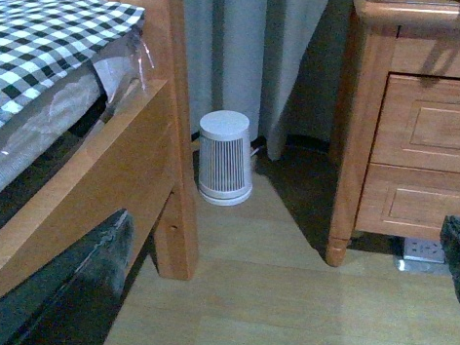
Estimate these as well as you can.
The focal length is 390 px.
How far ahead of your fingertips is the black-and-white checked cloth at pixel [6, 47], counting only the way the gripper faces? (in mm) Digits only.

219

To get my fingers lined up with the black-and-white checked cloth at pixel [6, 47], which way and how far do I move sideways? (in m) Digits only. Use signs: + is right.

-0.198

